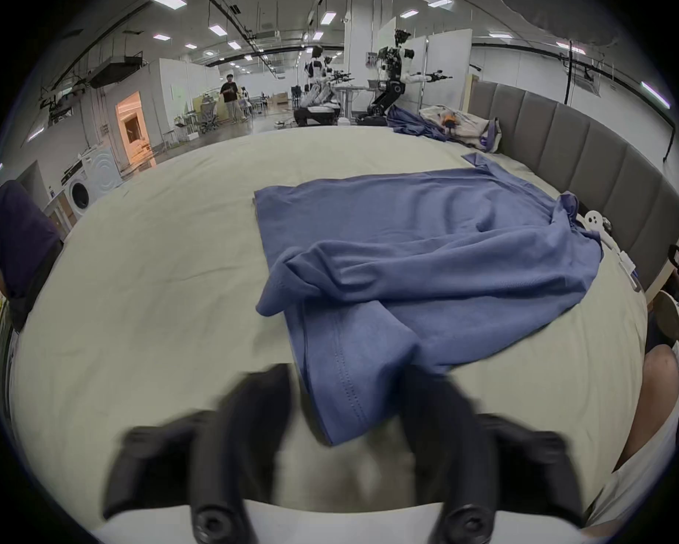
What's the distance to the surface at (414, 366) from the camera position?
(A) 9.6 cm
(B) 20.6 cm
A
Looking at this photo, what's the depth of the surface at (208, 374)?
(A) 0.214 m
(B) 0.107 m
B
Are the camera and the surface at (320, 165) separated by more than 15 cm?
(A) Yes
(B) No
A
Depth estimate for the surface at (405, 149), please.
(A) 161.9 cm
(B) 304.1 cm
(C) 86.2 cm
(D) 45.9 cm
D
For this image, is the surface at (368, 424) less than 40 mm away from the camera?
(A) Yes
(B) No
B
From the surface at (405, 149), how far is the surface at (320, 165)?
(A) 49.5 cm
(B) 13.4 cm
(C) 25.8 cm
C
